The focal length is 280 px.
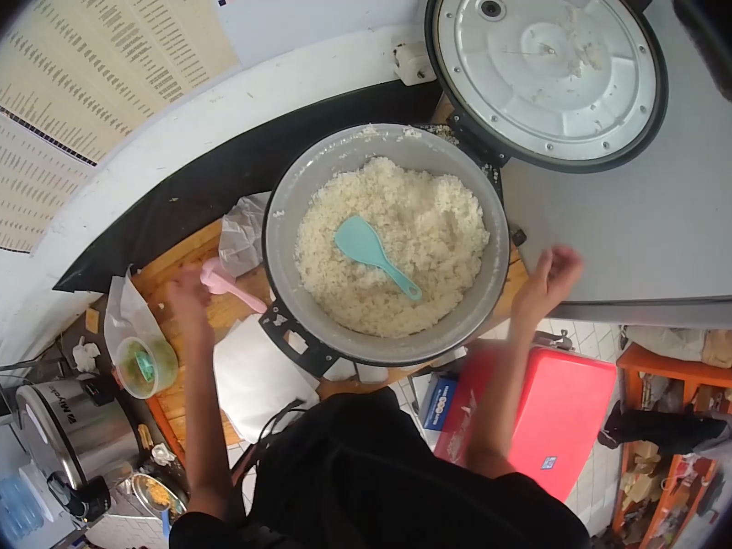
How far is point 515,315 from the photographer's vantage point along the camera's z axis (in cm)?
34.6

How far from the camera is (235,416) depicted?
63.4cm

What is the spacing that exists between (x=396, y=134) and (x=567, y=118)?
273 millimetres

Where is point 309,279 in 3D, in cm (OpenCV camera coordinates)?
(-10.5, 0.9, 51.8)

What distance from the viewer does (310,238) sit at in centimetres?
50.9

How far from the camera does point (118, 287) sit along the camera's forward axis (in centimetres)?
58.4

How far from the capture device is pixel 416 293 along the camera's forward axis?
1.634 ft

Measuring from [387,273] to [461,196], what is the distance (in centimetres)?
18.7

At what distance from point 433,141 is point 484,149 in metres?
0.08

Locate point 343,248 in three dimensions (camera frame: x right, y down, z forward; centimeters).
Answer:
(-4.1, -4.8, 51.5)

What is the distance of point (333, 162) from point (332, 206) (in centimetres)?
8.8

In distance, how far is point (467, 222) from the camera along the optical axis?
428 millimetres

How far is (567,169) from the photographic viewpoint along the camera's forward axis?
343 millimetres

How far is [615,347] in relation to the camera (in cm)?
146.6

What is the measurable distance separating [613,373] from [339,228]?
28.26 inches

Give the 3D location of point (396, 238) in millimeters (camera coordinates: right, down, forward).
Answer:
(55, -66, 510)

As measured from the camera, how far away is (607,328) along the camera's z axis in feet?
5.12
